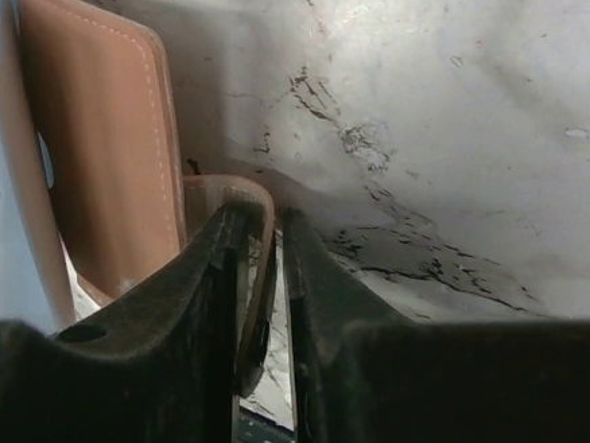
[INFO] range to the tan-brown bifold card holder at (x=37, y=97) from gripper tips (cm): 7.0
